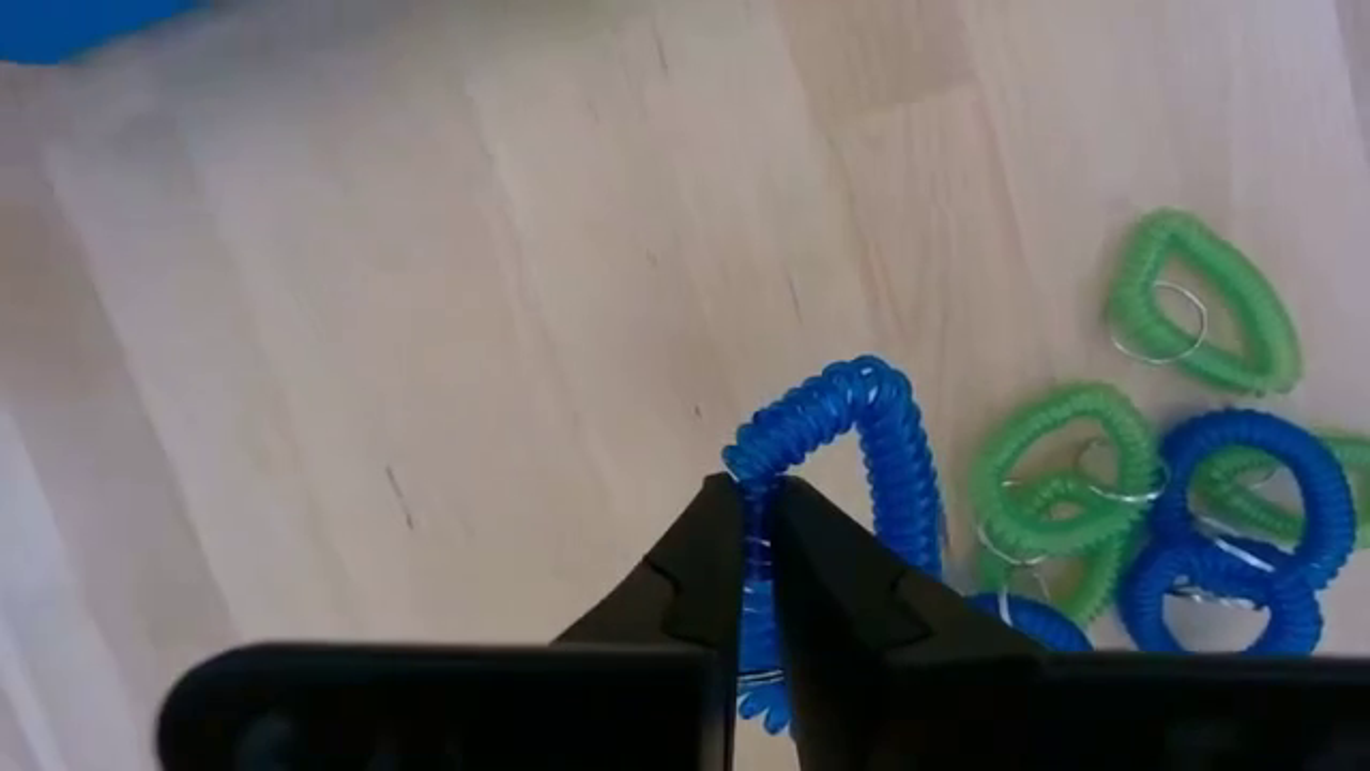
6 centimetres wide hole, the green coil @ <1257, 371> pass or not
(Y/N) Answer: Y
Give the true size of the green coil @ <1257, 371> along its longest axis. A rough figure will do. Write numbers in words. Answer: Five centimetres
